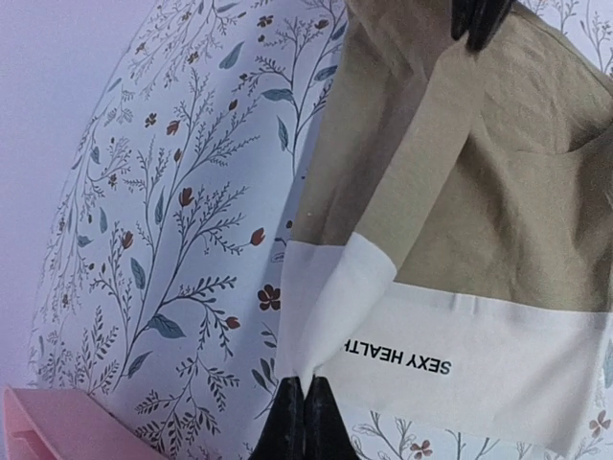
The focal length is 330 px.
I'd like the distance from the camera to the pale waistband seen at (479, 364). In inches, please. 5 inches
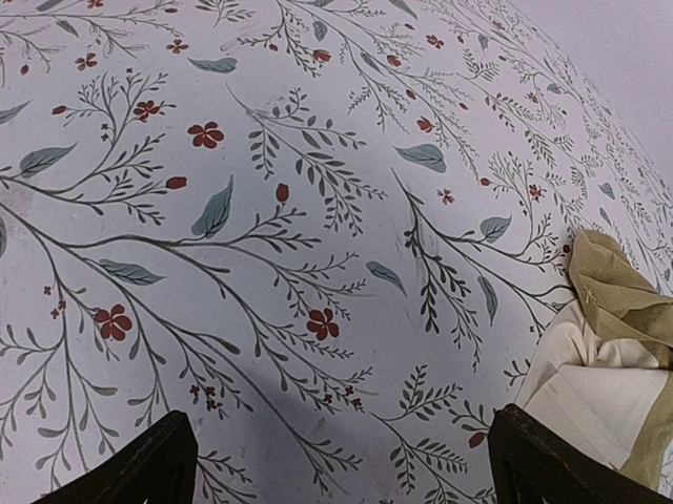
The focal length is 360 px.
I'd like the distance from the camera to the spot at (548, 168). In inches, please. 10 inches
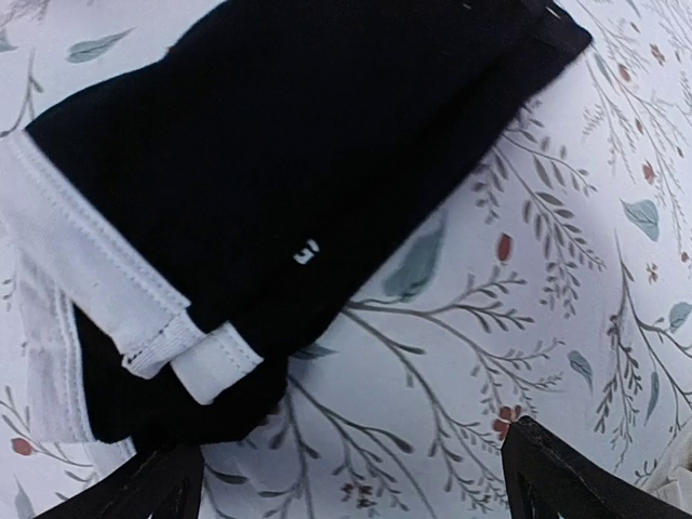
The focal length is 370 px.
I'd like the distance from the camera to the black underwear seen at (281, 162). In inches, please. 3 inches
